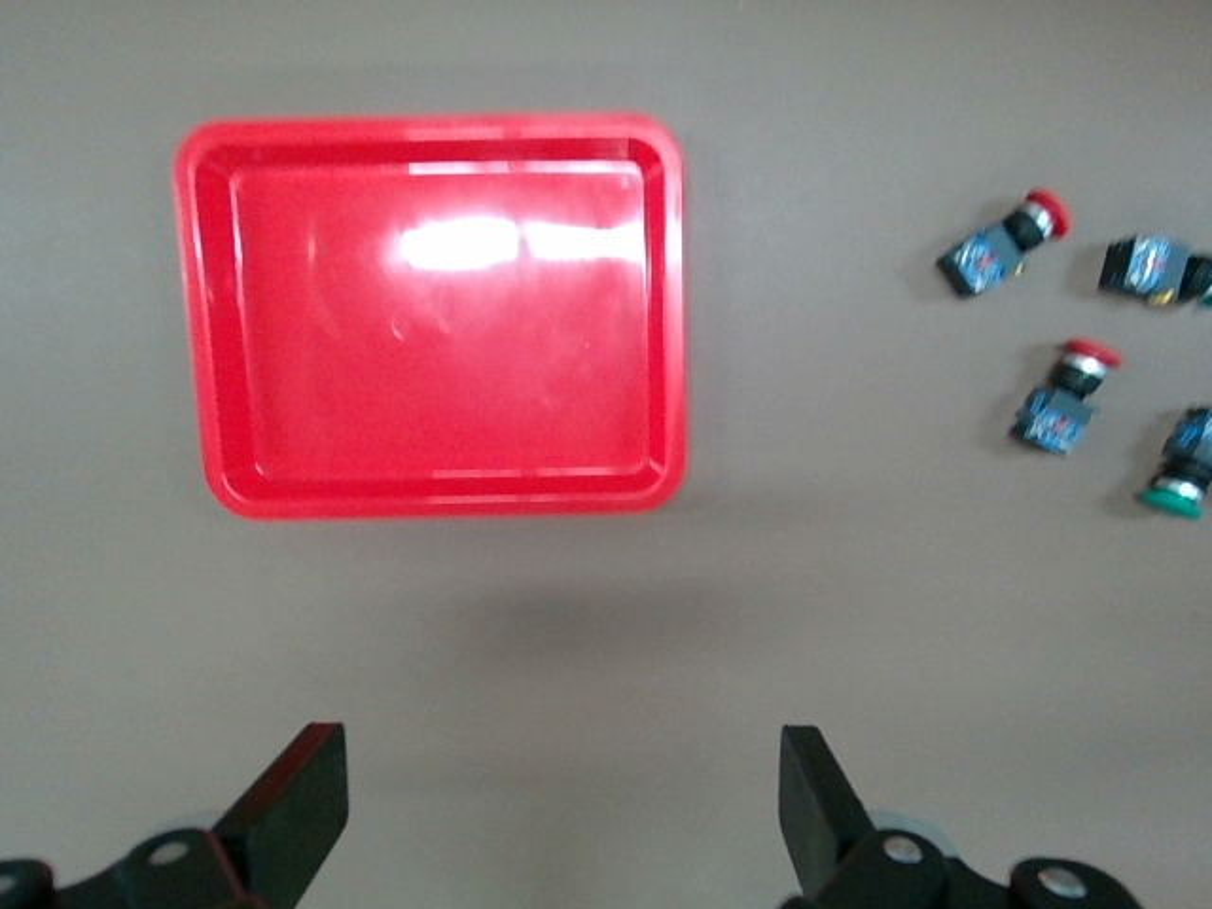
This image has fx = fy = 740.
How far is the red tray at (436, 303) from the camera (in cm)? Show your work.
Physical size ≈ 32.8 cm
Edges: (191, 321), (681, 311)
Size in the image = sqrt((681 - 191)^2 + (321 - 311)^2) = 490 px
Depth = focal length * physical size / size in the image = 740 * 32.8 / 490 = 49.5 cm
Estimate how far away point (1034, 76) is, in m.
0.496
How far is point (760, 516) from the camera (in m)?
0.542
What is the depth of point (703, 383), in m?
0.525
